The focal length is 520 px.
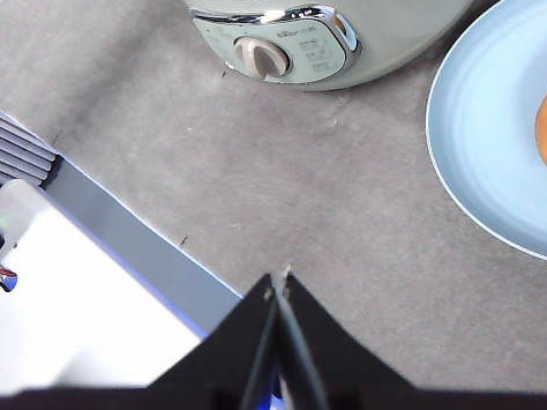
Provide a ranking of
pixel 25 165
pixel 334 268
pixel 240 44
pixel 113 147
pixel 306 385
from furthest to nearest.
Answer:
pixel 25 165, pixel 113 147, pixel 334 268, pixel 240 44, pixel 306 385

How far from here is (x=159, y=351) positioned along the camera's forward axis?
0.413m

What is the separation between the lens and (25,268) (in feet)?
1.648

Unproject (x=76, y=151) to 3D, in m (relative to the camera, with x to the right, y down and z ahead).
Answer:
(-0.202, -0.055, 0.536)

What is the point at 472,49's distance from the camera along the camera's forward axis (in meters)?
0.359

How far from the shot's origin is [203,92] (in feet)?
1.590

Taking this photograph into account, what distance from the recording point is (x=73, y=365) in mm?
446

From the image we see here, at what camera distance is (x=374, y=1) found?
0.314 meters

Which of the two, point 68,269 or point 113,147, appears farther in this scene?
point 113,147

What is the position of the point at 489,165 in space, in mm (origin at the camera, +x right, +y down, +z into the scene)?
(143, -26, 342)

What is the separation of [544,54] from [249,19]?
200 millimetres

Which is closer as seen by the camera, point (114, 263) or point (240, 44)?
point (240, 44)

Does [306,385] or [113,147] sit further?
[113,147]

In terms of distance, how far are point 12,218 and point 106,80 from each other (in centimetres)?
17.1

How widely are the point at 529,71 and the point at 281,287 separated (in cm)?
30.5

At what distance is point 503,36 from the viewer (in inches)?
14.07

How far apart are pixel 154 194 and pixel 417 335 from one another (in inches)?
10.20

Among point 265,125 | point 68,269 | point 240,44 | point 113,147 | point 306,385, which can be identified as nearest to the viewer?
point 306,385

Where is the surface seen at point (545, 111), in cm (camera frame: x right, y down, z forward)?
(15.6, -5.4, 29.8)

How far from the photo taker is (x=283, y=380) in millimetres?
115

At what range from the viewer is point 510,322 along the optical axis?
31.3cm

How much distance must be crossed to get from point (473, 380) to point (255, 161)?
229 millimetres

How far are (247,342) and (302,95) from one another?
359 mm
